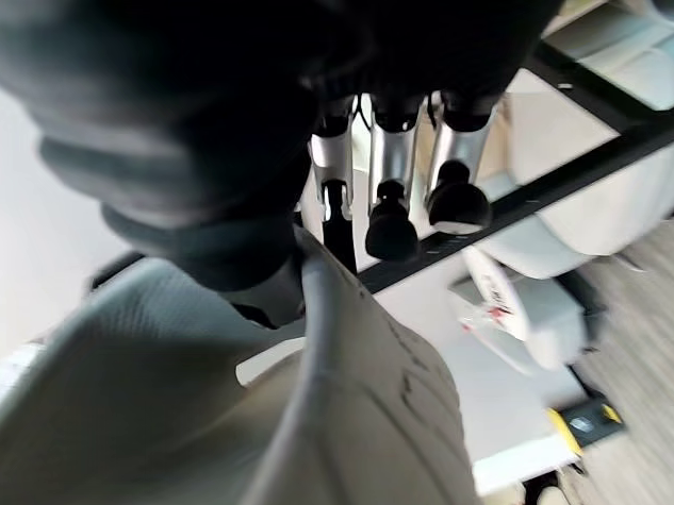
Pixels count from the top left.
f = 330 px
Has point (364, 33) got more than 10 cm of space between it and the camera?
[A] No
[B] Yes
A
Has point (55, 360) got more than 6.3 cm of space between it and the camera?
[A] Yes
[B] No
A
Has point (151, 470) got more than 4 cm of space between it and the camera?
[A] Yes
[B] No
A
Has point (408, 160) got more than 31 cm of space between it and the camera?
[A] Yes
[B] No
B
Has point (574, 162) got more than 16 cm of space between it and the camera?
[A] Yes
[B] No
A
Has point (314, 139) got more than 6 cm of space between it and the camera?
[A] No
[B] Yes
B
